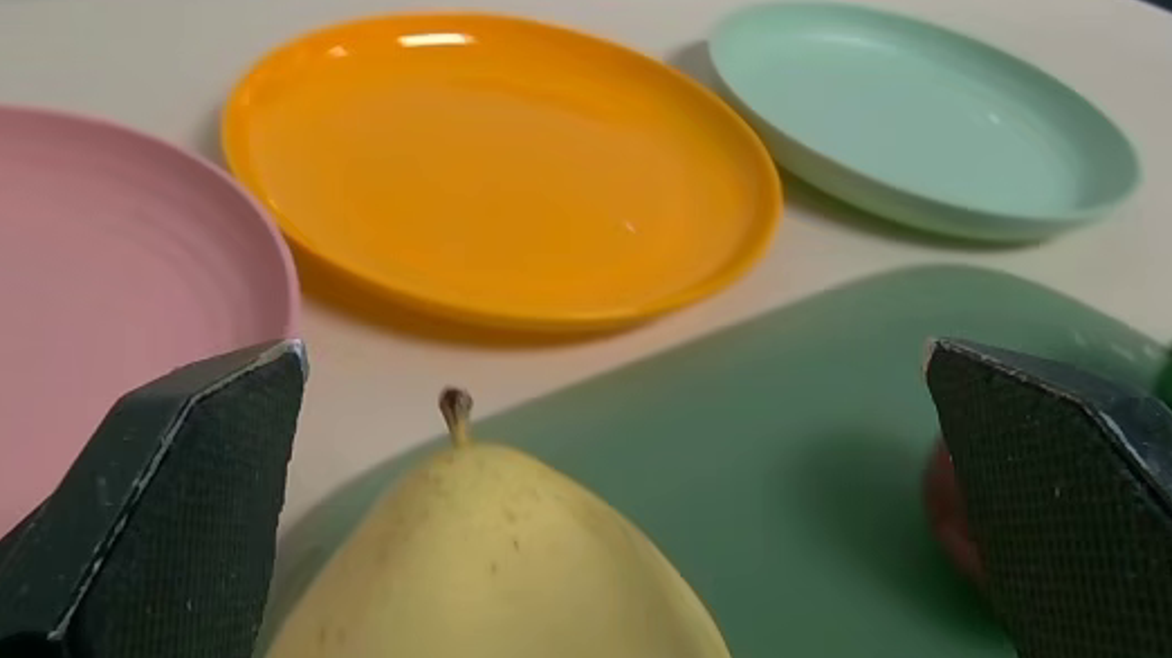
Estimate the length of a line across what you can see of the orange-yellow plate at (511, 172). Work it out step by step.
Actual size ≈ 19.1 cm
Edge pixels: (225, 125), (777, 217)
Size in pixels = √((777 − 225)² + (217 − 125)²) = 560 px
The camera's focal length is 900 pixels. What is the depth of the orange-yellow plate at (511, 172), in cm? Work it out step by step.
Distance from the camera = focal length × actual size ÷ size in pixels = 900 × 19.1 ÷ 560 = 30.7 cm
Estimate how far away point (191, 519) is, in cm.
7.1
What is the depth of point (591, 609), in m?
0.116
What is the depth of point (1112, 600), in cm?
6.9
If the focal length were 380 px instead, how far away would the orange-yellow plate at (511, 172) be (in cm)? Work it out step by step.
Distance from the camera = focal length × actual size ÷ size in pixels = 380 × 19.1 ÷ 560 = 13.0 cm
